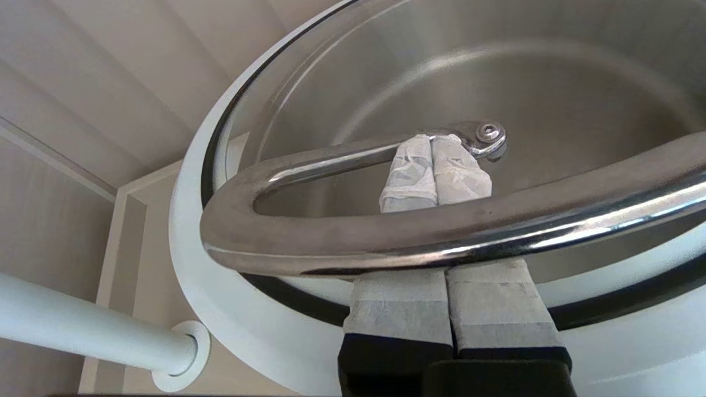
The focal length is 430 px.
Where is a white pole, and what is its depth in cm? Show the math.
Position in the image: (25, 313)
Edges: (72, 352), (88, 302)
Apparent size = sqrt((88 - 72)^2 + (352 - 302)^2) = 52 px
True size: about 3.3 cm
Depth = focal length * true size / apparent size = 430 * 3.3 / 52 = 27.3 cm
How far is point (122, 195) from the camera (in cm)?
49.2
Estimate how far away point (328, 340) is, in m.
0.13
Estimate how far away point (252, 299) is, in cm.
14.9
